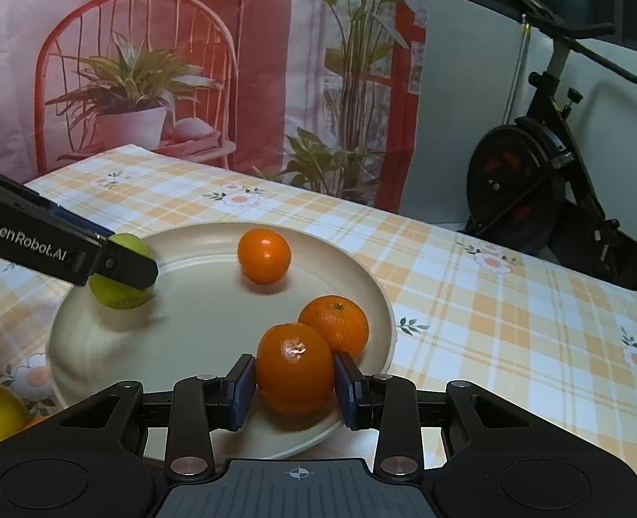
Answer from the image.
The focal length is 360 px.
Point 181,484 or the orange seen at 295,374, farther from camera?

The orange seen at 295,374.

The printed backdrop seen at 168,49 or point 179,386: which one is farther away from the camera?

The printed backdrop seen at 168,49.

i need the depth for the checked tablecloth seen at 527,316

24.1 cm.

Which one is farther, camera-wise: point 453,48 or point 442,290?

Point 453,48.

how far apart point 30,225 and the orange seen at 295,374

11.0 cm.

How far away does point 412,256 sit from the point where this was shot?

30.3 cm.

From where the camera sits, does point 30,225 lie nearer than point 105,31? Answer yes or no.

Yes.

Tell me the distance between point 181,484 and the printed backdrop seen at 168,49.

70.5 cm.

